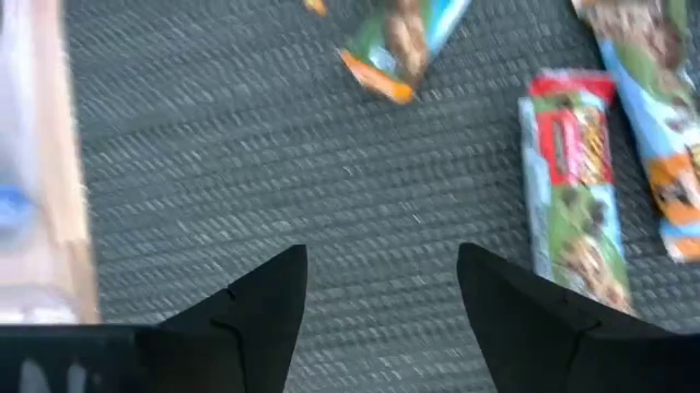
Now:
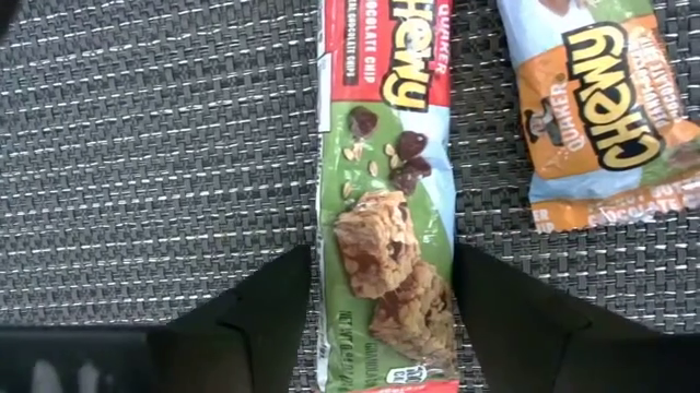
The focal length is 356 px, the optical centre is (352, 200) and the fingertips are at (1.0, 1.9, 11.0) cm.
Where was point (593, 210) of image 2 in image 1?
out of view
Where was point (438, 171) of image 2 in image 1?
[611, 224]
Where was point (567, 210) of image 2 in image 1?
[693, 245]
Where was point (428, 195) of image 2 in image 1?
[607, 238]
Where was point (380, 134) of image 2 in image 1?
[579, 202]
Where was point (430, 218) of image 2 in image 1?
[611, 253]
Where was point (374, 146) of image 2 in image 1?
[577, 210]
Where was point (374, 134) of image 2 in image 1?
[576, 203]
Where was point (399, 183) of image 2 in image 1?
[591, 233]
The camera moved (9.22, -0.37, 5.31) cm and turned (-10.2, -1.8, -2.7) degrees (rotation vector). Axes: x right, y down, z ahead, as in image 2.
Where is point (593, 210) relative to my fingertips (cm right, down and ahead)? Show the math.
In image 1: out of view, so can't triangulate
Depth ≈ 9.0 cm
Right of the camera = (x − centre x) × depth ÷ focal length = (593 − 352) × 9.0 ÷ 356 = 6.1 cm
Down from the camera = (y − centre y) × depth ÷ focal length = (210 − 200) × 9.0 ÷ 356 = 0.3 cm
From the fingertips = (right, down, depth) − fingertips = (6.1, 0.3, 9.0) − (1.0, 1.9, 11.0) = (5.1, -1.6, -2.0) cm
Between the fingers? no
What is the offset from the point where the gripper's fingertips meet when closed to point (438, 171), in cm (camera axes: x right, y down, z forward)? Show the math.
In image 1: (611, 224)
Lens distortion: small
With the camera's turn undone = (611, 224) rotated by (10.2, 1.8, 2.7) degrees = (629, 173)
Parallax in x = 629 − 438 = 191 px
Pixels from centre = 629 − 352 = 277 px
Depth = (focal length × move right − pixels from centre × move ahead) ÷ parallax = (356 × 9.22 − 277 × 5.31) ÷ 191 = (3282.32 − 1470.87) ÷ 191 = 1811.45 ÷ 191 = 9.5 cm
Right of the camera = (x − centre x) × depth ÷ focal length = (438 − 352) × 9.5 ÷ 356 = 2.3 cm
Down from the camera = (y − centre y) × depth ÷ focal length = (171 − 200) × 9.5 ÷ 356 = -0.8 cm
From the fingertips = (right, down, depth) − fingertips = (2.3, -0.8, 9.5) − (1.0, 1.9, 11.0) = (1.3, -2.7, -1.5) cm
Between the fingers? no
